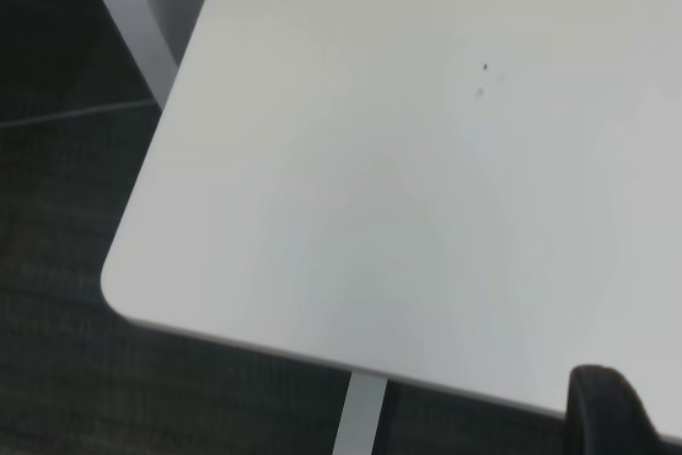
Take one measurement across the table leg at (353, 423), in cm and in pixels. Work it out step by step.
True size ≈ 6.7 cm
Opposite edges: (340, 421), (376, 429)
Size in pixels = sqrt((376 - 340)^2 + (429 - 421)^2) = 37 px
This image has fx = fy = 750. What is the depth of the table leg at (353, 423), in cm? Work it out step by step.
Depth = focal length * true size / size in pixels = 750 * 6.7 / 37 = 135.8 cm
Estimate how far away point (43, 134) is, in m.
1.639
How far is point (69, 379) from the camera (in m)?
1.439
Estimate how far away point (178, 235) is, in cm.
51.1
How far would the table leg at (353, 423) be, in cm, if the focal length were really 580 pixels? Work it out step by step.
Depth = focal length * true size / size in pixels = 580 * 6.7 / 37 = 105.0 cm
